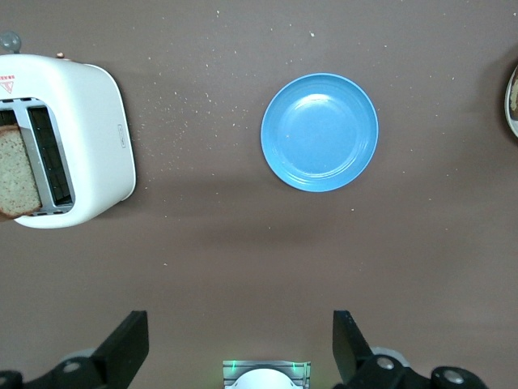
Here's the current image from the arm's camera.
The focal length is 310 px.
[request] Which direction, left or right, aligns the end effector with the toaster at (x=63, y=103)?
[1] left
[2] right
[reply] [1] left
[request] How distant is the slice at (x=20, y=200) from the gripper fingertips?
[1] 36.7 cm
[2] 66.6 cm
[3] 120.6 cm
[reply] [1] 36.7 cm
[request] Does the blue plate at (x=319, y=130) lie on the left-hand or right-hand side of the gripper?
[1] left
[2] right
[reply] [2] right
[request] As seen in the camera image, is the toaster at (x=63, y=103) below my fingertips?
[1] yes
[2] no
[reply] [2] no
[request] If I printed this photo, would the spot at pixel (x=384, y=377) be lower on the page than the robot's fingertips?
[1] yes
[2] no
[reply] [1] yes
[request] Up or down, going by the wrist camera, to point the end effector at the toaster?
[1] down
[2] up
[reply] [2] up
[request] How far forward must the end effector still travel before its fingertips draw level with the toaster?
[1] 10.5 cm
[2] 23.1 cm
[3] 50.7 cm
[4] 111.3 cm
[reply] [2] 23.1 cm
